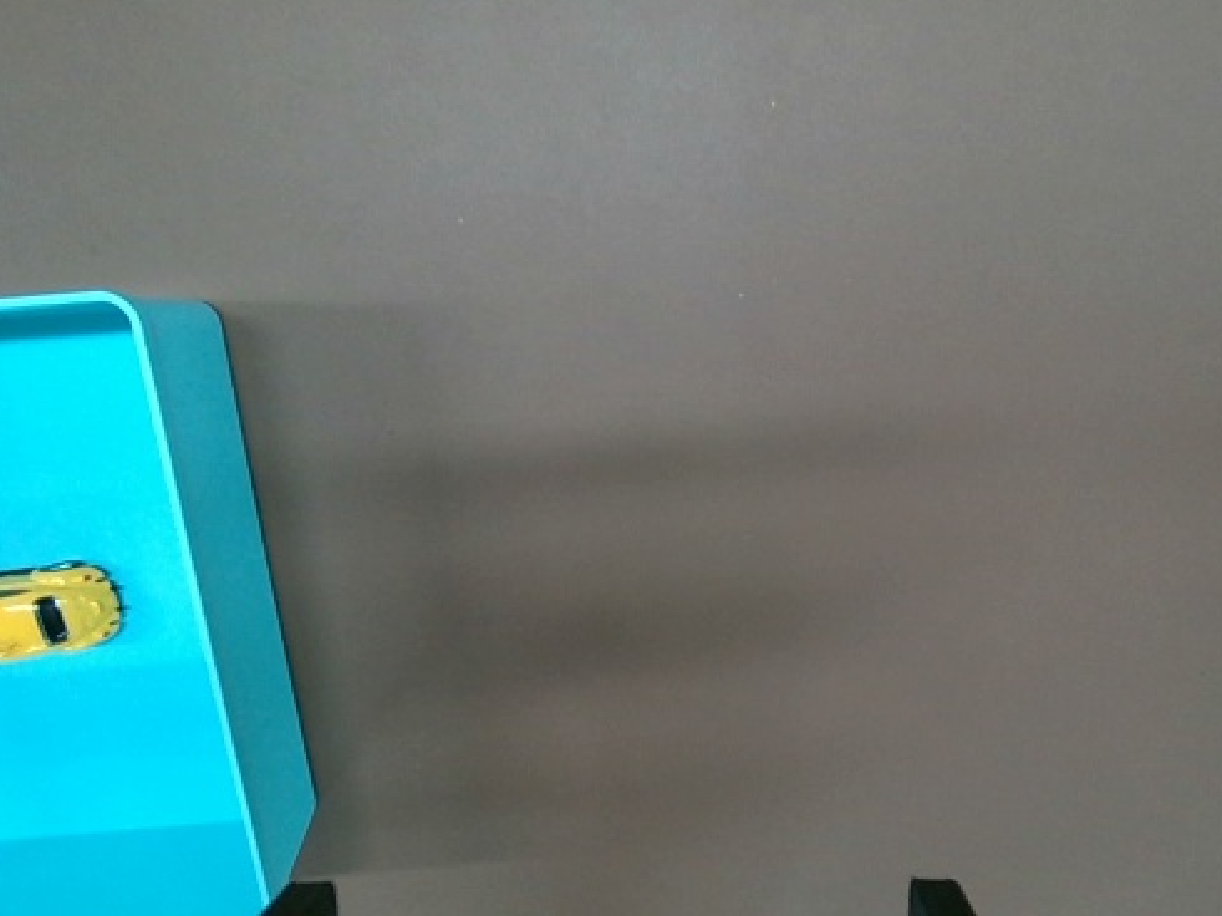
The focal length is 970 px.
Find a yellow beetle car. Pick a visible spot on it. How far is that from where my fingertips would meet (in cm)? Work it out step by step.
Where the fingertips would meet: pixel (626, 895), depth: about 16.4 cm
Yellow beetle car: pixel (8, 623), depth: about 49.6 cm
Forward = object depth - fingertip depth = 49.6 - 16.4 = 33.2 cm
Right of the fingertips: about -34.1 cm
Down from the fingertips: about -1.4 cm
Straight-line distance = sqrt(forward^2 + right^2 + down^2) = sqrt(33.2^2 + (-34.1)^2 + (-1.4)^2) = 47.6 cm
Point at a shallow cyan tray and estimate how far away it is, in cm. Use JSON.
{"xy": [240, 645], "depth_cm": 46.5}
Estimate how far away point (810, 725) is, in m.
0.580
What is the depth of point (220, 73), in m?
0.459
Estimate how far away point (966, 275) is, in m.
0.508
